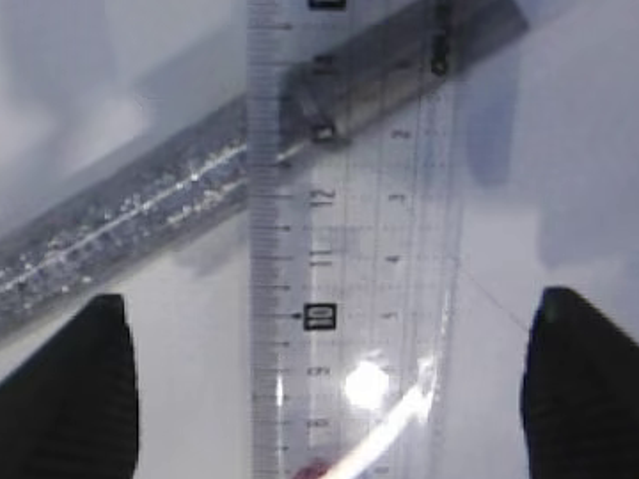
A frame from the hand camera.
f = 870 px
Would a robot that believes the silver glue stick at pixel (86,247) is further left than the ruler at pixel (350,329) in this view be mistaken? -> no
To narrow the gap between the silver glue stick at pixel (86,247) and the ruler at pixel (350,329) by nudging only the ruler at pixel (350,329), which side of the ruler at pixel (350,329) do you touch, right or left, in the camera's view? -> right
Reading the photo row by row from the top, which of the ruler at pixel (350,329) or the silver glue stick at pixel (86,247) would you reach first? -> the silver glue stick
